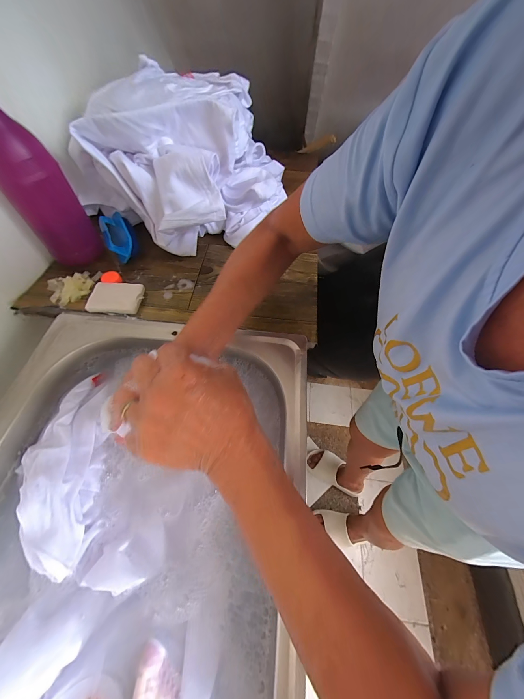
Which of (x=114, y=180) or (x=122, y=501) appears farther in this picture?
(x=114, y=180)

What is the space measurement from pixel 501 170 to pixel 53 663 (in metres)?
0.51

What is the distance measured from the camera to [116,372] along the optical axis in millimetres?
405

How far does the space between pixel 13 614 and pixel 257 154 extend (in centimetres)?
77.8

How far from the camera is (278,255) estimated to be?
0.33 metres

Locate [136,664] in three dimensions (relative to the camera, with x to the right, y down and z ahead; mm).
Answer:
(-118, 295, 247)

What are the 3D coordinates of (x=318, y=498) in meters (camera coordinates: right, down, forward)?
(0.219, 0.580, 1.017)

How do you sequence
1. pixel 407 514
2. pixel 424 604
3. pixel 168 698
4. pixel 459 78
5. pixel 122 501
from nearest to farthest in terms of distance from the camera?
1. pixel 459 78
2. pixel 168 698
3. pixel 122 501
4. pixel 407 514
5. pixel 424 604

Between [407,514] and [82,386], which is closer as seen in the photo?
[82,386]

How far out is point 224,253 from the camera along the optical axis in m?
0.51

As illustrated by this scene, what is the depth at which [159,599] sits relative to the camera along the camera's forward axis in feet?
0.90

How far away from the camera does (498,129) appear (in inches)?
5.08

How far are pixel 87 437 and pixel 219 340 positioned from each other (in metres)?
0.22

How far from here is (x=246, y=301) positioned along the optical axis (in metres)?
0.33

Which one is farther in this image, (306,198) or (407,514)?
(407,514)

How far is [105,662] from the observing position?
25.3cm

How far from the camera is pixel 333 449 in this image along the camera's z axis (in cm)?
110.3

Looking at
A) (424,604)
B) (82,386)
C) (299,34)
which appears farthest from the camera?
(424,604)

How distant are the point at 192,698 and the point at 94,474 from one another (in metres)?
0.23

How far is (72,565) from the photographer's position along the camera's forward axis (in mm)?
280

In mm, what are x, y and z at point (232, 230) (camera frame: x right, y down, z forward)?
(-58, -235, 500)

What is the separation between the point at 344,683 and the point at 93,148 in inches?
25.57

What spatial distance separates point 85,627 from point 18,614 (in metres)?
0.07
